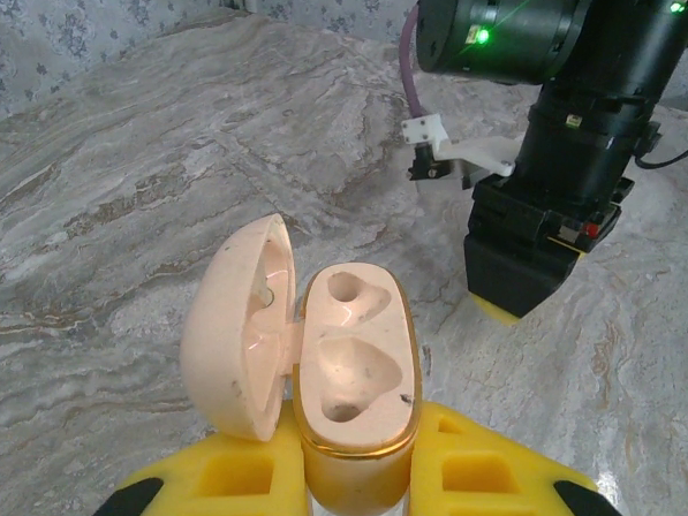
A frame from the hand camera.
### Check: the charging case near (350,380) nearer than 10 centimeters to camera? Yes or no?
Yes.

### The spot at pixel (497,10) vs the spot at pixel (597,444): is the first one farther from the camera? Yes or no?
No.

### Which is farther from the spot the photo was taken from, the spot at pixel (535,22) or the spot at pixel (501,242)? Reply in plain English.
Of the spot at pixel (535,22) and the spot at pixel (501,242), the camera is farther from the spot at pixel (501,242).

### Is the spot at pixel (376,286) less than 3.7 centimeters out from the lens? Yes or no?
No.

